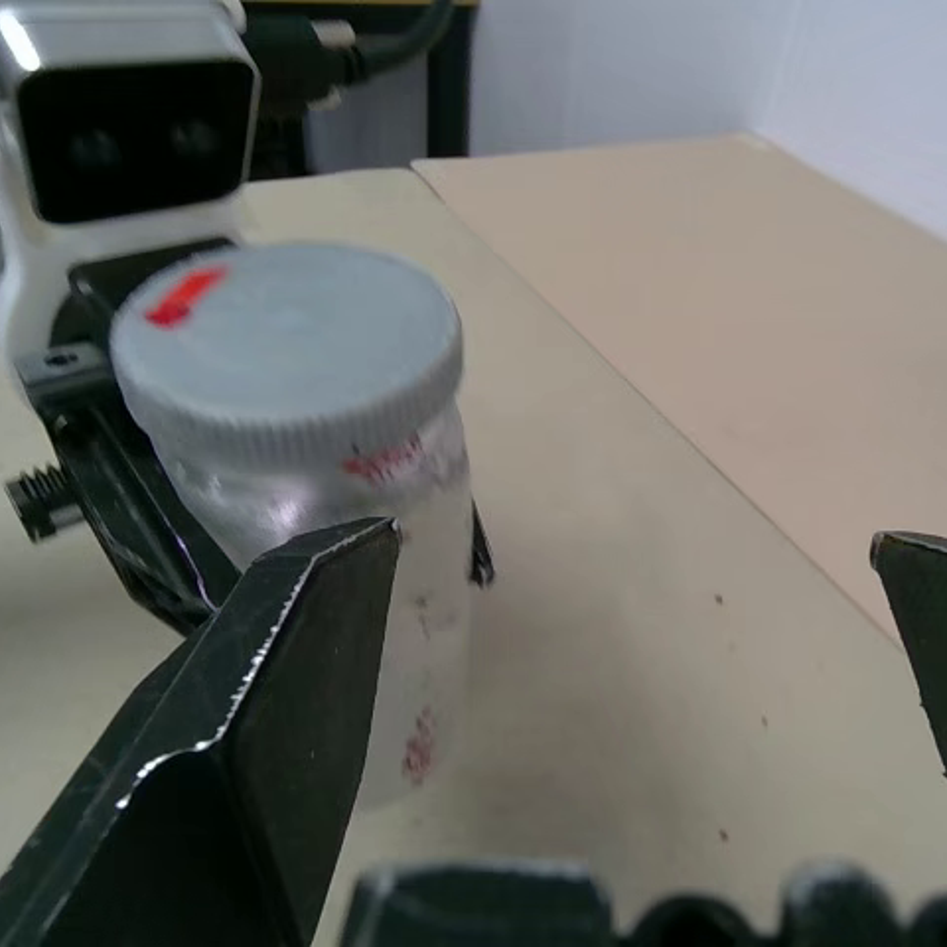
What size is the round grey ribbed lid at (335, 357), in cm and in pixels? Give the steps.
Physical size: about 4.9 cm
Edge pixels: (111, 357), (460, 357)
Size in the image = 460 - 111 = 349 px
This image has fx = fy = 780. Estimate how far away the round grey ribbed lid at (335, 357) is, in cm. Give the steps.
Depth = focal length * physical size / size in the image = 780 * 4.9 / 349 = 11.0 cm
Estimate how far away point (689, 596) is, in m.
0.339
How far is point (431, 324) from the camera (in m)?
0.122
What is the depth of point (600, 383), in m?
0.460
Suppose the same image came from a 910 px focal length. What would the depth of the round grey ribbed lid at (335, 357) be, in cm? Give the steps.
Depth = focal length * physical size / size in the image = 910 * 4.9 / 349 = 12.8 cm
